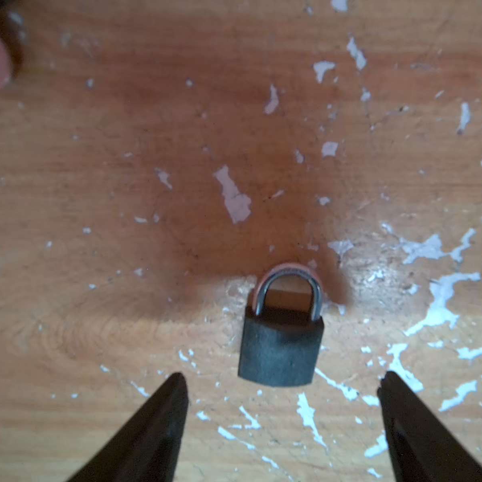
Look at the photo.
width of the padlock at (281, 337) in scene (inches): 1.2
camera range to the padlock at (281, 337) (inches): 4.1
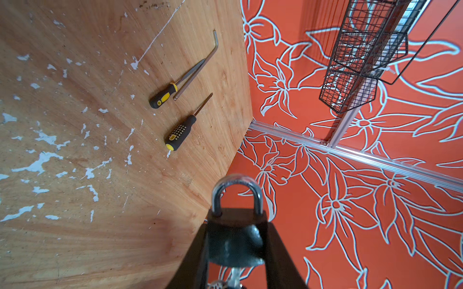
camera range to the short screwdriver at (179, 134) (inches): 13.3
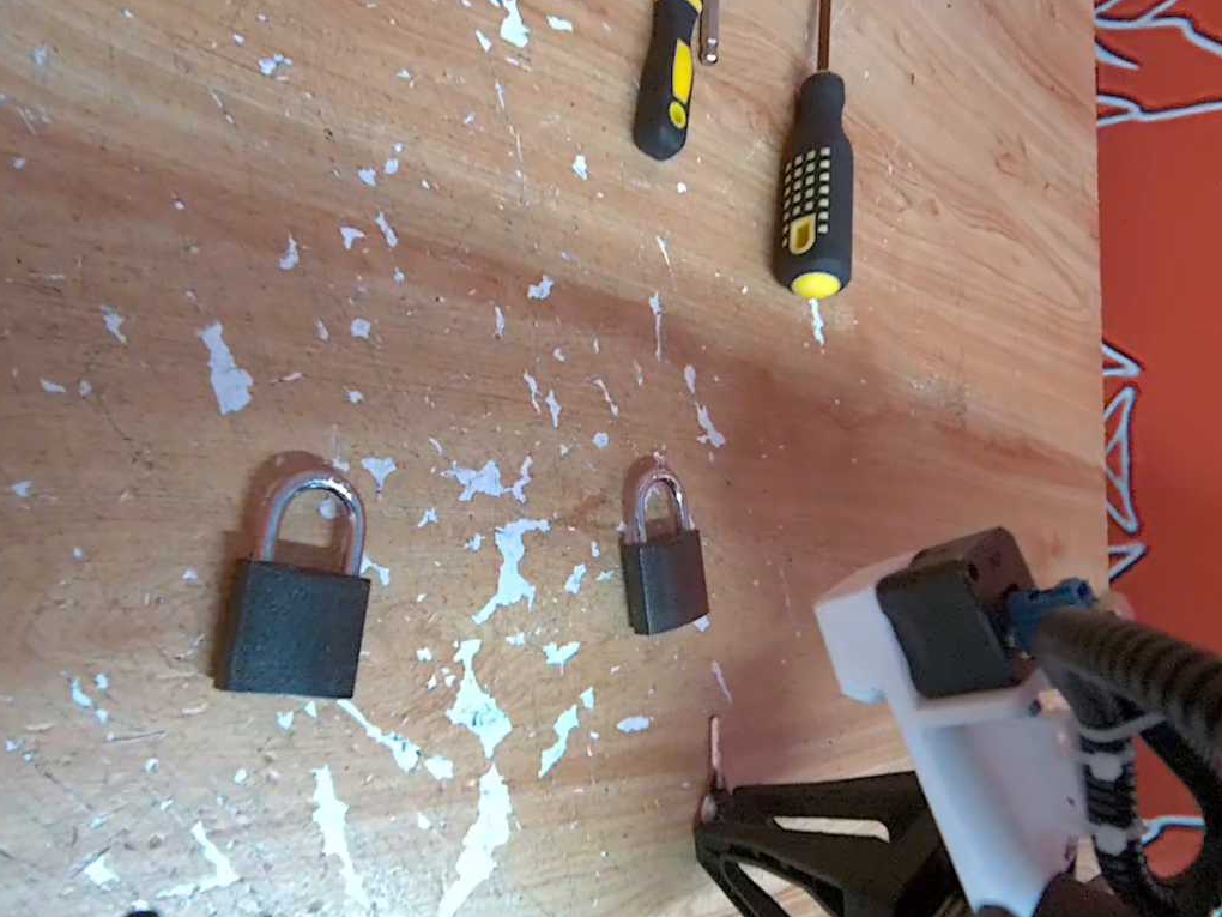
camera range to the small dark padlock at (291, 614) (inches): 7.5
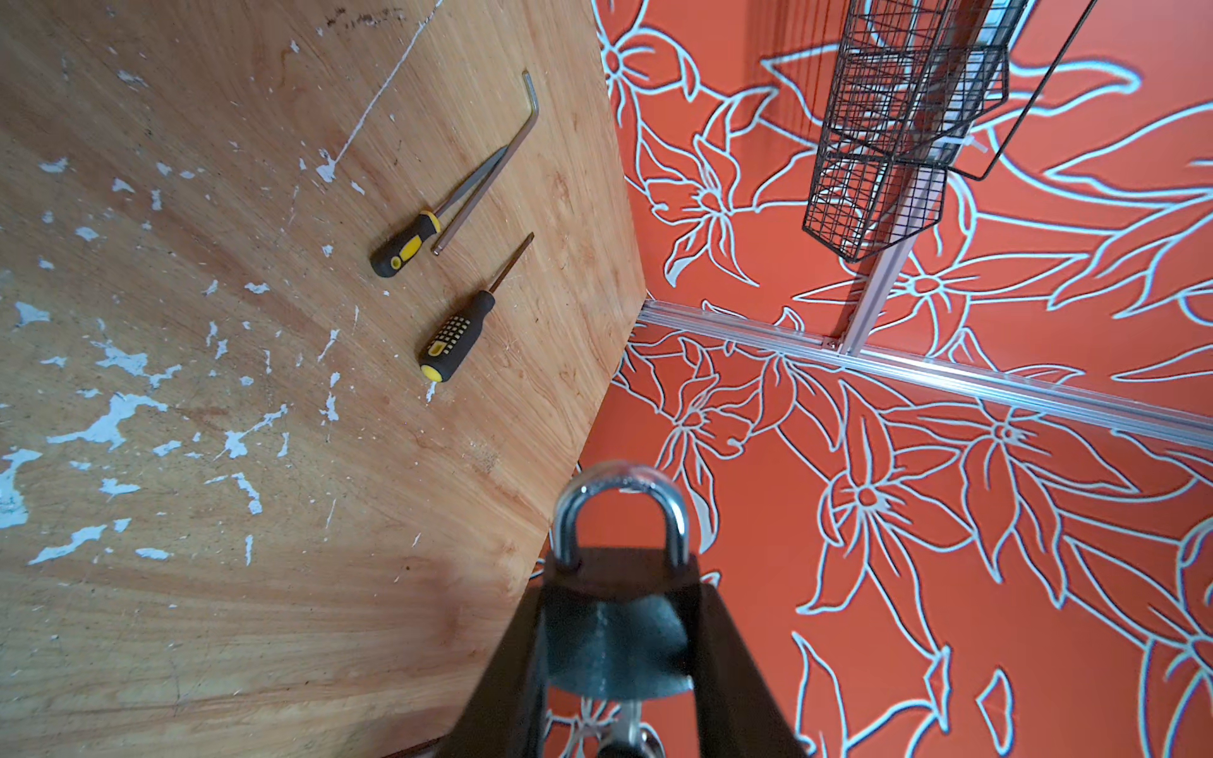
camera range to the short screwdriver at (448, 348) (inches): 13.8
